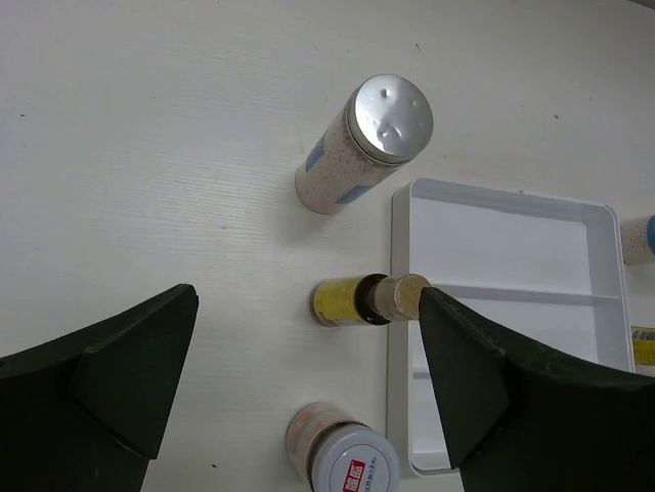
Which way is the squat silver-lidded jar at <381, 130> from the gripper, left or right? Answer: Right.
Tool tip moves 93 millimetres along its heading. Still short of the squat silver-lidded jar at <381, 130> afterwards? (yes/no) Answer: Yes.
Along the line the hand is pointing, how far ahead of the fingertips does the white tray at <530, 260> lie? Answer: About 196 millimetres.
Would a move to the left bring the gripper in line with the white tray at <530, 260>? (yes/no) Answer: No.
